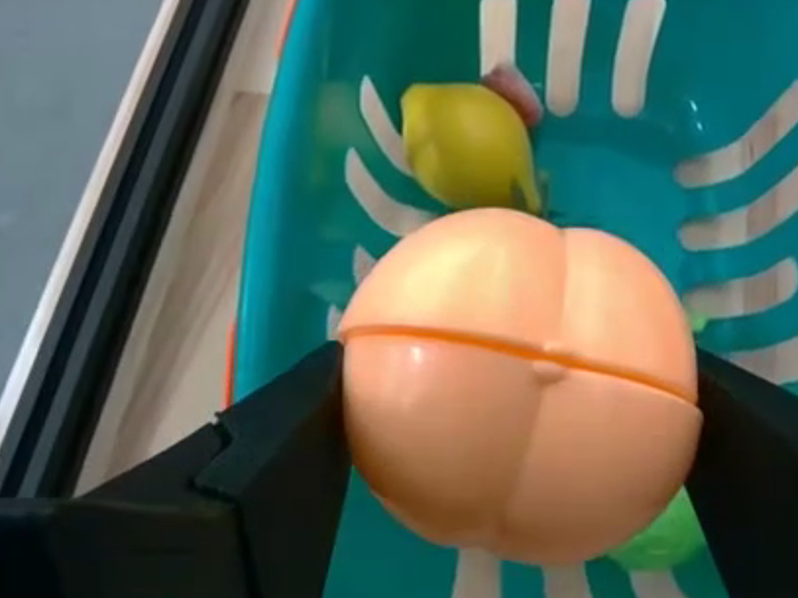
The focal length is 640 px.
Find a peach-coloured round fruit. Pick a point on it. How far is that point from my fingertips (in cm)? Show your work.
Where the fingertips would meet: at (511, 371), depth ≈ 11.0 cm
Peach-coloured round fruit: at (521, 414), depth ≈ 8.1 cm
Forward = object depth − fingertip depth = 8.1 − 11.0 = -2.9 cm
Right of the fingertips ≈ -0.1 cm
Down from the fingertips ≈ 0.0 cm
Distance = √(forward² + right² + down²) = √((-2.9)² + (-0.1)² + 0.0²) = 2.9 cm
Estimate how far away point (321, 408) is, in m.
0.08
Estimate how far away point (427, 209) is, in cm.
25.4
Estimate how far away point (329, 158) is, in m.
0.18
